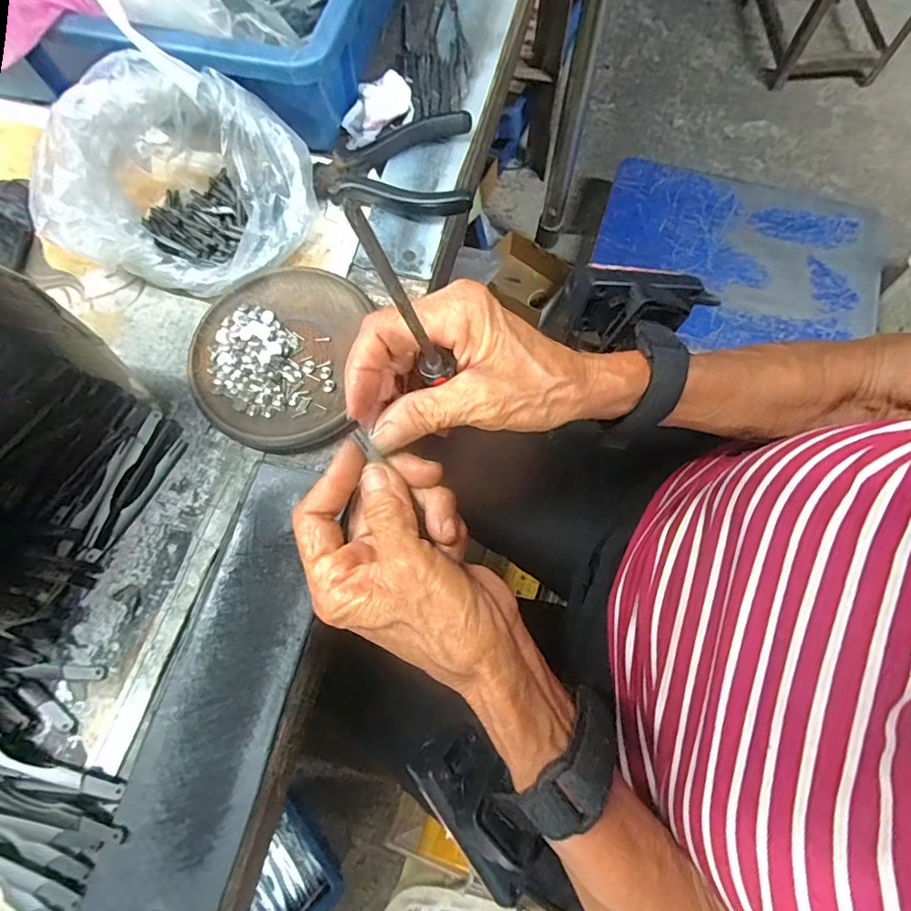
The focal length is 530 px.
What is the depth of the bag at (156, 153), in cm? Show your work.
Opposite edges: (46, 125), (311, 226)
True span ≈ 16.8 cm
Span in pixels = √((311 - 46)² + (226 - 125)²) = 284 px
Distance from the camera = focal length × true span / span in pixels = 530 × 16.8 / 284 = 31.4 cm
